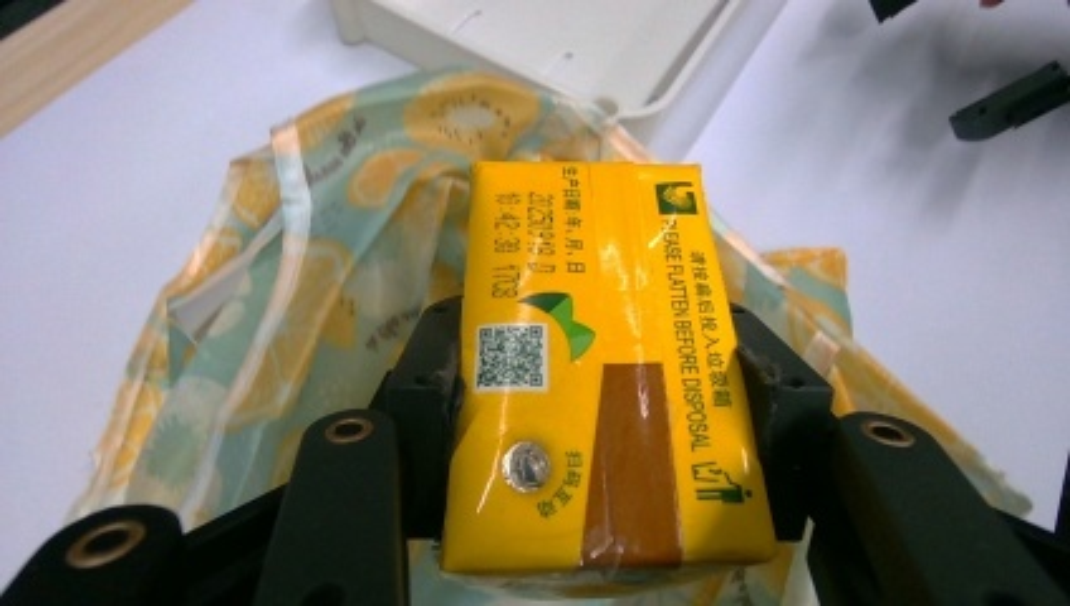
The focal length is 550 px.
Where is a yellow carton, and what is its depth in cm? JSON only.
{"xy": [606, 473], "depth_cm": 7.2}
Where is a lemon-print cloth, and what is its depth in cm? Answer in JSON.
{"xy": [329, 253], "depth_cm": 14.7}
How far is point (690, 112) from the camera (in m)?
0.299
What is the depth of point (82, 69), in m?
0.328
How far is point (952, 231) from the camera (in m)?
0.271
